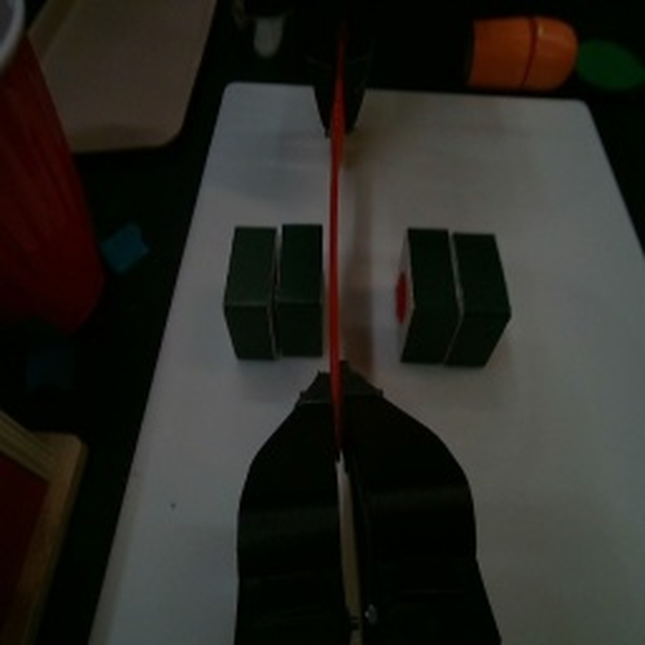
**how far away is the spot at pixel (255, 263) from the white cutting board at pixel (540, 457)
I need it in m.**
Just about 0.138 metres.

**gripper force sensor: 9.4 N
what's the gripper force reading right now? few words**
9.4 N

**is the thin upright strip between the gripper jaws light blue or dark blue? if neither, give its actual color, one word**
Red

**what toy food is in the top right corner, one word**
Carrot

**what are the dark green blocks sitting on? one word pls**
Board

